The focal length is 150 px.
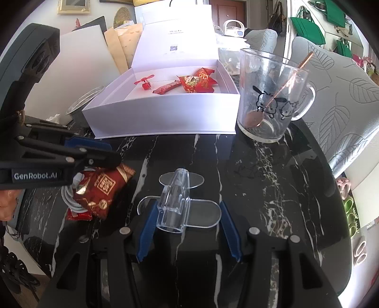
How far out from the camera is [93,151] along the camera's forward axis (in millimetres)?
101

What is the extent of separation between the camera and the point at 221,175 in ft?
0.495

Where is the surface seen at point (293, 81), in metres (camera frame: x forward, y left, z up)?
(0.094, -0.099, 0.078)

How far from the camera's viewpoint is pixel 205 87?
241 mm

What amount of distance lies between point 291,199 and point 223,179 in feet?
0.261

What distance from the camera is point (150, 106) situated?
16.3 centimetres

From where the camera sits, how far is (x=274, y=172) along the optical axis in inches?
5.79

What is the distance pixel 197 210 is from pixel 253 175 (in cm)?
7.1

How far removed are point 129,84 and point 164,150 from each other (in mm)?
244

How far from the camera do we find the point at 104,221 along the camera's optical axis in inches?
4.90

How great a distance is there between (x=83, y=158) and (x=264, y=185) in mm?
169

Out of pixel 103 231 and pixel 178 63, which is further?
pixel 178 63

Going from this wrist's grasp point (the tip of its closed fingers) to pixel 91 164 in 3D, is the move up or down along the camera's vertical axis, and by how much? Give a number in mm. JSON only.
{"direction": "up", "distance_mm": 36}

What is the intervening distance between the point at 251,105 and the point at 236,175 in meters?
0.081

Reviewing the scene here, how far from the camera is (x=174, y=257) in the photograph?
0.103 metres

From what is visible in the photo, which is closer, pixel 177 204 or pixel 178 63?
pixel 177 204

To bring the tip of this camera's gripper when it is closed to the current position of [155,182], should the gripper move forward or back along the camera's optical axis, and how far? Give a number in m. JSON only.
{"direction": "forward", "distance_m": 0.022}

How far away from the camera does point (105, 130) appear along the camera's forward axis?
0.639ft

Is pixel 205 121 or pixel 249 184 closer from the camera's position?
pixel 249 184

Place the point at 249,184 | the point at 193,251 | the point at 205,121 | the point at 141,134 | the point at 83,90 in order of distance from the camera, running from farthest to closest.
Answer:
the point at 83,90, the point at 141,134, the point at 205,121, the point at 249,184, the point at 193,251

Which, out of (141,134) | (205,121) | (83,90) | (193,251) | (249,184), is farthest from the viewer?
(83,90)

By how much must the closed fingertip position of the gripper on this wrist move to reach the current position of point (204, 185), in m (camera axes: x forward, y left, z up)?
(0.015, -0.014, 0.015)

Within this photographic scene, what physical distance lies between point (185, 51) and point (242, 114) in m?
0.259

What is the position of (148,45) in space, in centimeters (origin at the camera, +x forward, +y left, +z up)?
(29.4, 11.2, 33.0)

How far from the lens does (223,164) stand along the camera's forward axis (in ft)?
0.522

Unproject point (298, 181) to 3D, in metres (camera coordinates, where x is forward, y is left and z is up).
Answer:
(0.136, -0.129, -0.021)

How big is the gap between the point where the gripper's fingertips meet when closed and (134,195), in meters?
0.059
